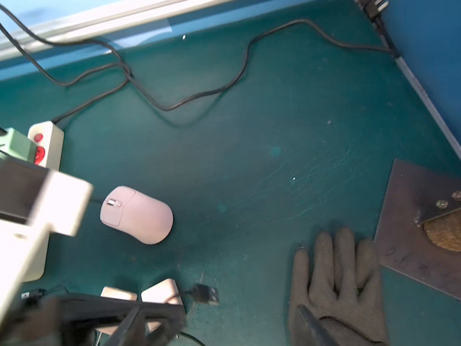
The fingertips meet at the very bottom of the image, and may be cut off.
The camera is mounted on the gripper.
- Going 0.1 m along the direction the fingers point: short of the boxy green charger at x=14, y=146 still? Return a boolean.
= true
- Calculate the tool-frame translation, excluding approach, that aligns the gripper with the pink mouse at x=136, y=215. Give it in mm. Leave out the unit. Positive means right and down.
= [-115, +87]
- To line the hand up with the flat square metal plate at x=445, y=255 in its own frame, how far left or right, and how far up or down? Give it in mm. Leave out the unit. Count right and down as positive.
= [+271, +103]
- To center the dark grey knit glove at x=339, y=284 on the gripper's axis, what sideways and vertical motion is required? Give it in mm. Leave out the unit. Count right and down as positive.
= [+140, +125]
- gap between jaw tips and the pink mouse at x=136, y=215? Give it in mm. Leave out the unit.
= 261
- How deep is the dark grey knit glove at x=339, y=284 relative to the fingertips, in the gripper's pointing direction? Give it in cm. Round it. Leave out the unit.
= 14
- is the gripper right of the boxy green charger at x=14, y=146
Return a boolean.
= true
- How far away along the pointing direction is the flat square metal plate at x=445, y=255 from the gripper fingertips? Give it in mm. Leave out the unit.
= 160
